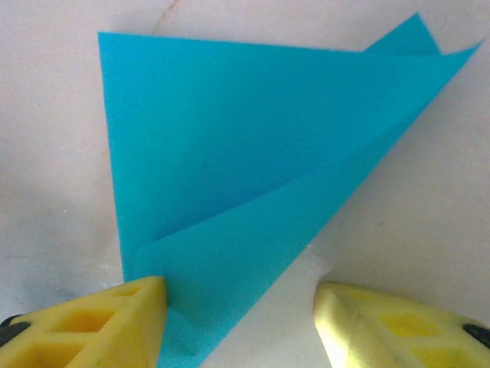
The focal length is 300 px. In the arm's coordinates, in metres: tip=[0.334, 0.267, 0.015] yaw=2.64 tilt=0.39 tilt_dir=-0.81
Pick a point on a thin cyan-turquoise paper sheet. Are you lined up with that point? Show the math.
Thin cyan-turquoise paper sheet: pixel (242, 142)
Where the gripper would land: (247, 291)
Offset right in the picture ~ -0.002 m
Offset up in the picture ~ 0.047 m
Picture right, in the arm's axes = (cos(yaw), sin(yaw)) = (cos(2.64), sin(2.64)) = (-0.877, 0.481)
Picture up, in the arm's axes = (-sin(yaw), cos(yaw)) = (-0.481, -0.877)
Move = offset right * picture right + offset up * picture up = -0.002 * (-0.877, 0.481) + 0.047 * (-0.481, -0.877) = (-0.021, -0.042) m
Target = tip + move = (0.334, 0.267) + (-0.021, -0.042) = (0.313, 0.225) m
Distance to move = sqrt((-0.021)**2 + (-0.042)**2) = 0.047 m
Lined up (within 0.02 m)? 0.047 >= 0.02, so no
